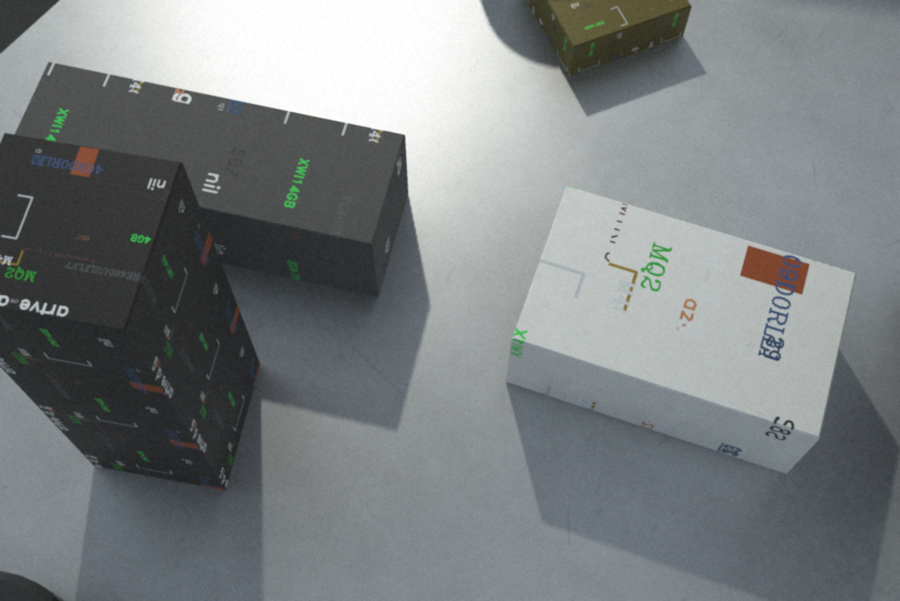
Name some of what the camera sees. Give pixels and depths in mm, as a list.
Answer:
- box [121,310]: 411 mm

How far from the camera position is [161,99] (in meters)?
0.622

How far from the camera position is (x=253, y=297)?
2.110 feet

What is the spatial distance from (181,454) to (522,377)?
18.0 centimetres

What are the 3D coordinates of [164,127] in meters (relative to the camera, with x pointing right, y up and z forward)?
(-0.153, 0.093, 0.615)

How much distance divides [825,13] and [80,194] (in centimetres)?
50.2

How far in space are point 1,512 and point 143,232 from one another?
0.244m

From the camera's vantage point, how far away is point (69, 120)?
616 mm

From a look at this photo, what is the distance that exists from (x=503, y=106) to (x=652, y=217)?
0.145 m

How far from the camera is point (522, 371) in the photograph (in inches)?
23.64

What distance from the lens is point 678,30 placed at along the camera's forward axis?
712mm

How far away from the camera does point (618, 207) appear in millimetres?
600

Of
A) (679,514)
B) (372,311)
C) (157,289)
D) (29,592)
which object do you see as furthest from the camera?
(372,311)

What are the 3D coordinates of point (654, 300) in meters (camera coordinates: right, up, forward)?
(0.103, 0.000, 0.578)

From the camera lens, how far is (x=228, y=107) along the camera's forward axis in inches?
24.43

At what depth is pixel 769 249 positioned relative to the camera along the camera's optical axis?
59.0 cm

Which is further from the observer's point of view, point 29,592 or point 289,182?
point 289,182

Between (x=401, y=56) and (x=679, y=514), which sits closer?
(x=679, y=514)
